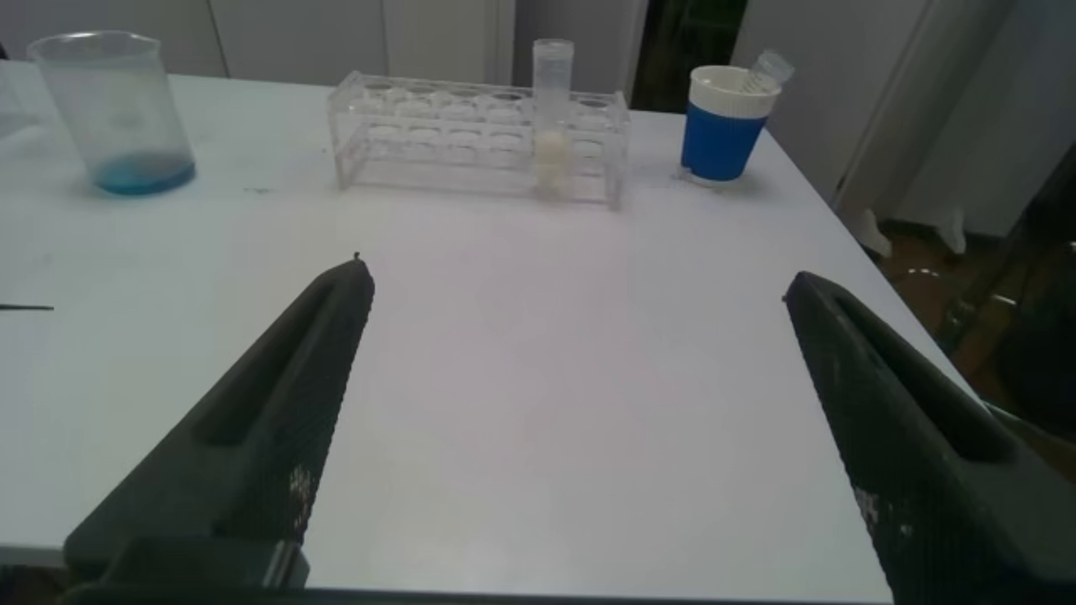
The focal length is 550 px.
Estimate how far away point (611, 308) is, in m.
0.357
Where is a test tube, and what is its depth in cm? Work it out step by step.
Pixel: (555, 51)
Edges: (553, 39), (553, 192)
Size in pixels = 192 − 39 = 153 px
True size ≈ 11.9 cm
Depth = focal length × true size / size in pixels = 550 × 11.9 / 153 = 42.8 cm
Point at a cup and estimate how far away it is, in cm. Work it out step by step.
Pixel: (727, 110)
Edges: (723, 181), (738, 68)
Size in pixels = √((738 − 723)² + (181 − 68)²) = 114 px
True size ≈ 10.2 cm
Depth = focal length × true size / size in pixels = 550 × 10.2 / 114 = 49.2 cm
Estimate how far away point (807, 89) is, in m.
1.425
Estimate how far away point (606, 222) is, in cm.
44.2
